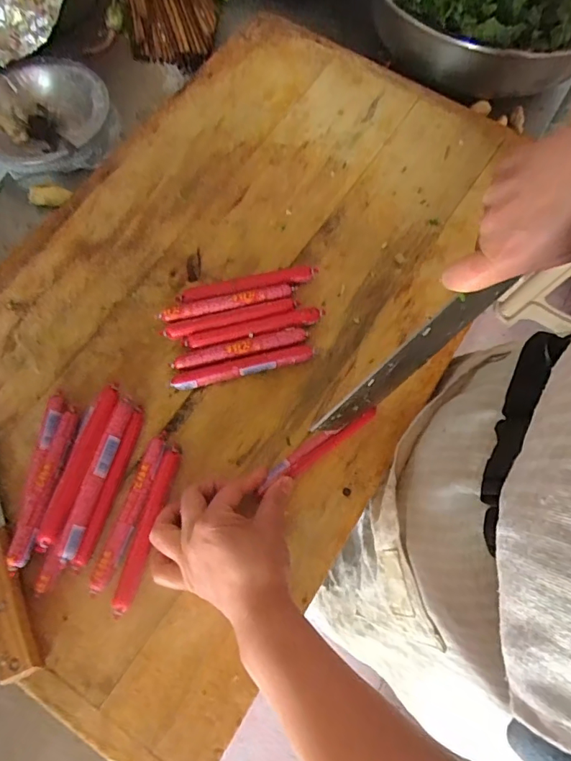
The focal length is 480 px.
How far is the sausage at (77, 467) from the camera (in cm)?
42.4
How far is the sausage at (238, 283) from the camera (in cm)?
50.0
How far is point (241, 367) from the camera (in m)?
0.46
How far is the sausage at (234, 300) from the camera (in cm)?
49.1
